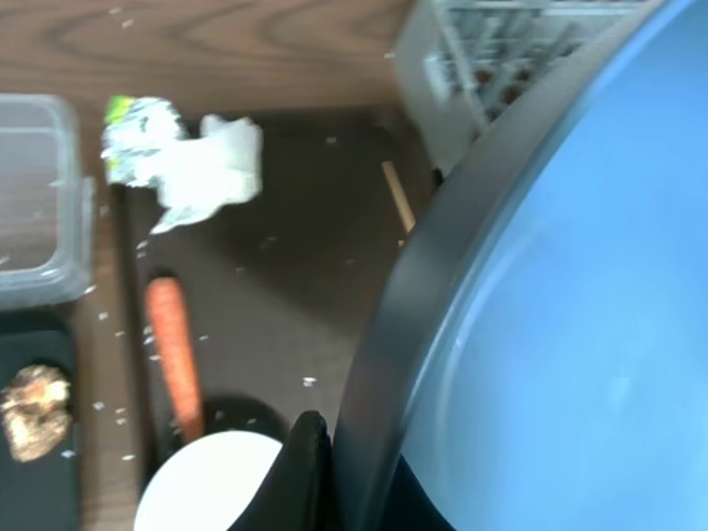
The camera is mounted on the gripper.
What's the camera depth reading for the surface at (484, 52)?
Depth: 549 millimeters.
Would you say the surface at (508, 43) lies more than 340 millimeters from where the camera is? Yes or no?
Yes
How far into the scene is the surface at (455, 71), counting from the camera?
Maybe 440 millimeters.
Tell me how far into the scene the surface at (24, 505) sits, measured from the camera.
That's 324 millimeters.
Say which is nearer to the lens: the surface at (103, 186) or the surface at (0, 316).
Pretty sure it's the surface at (0, 316).
What is the depth value of the surface at (42, 233)?
The camera is 382 millimeters from the surface at (42, 233).
I want to know how far the surface at (484, 52) is from the surface at (455, 71).
I get 140 millimeters.
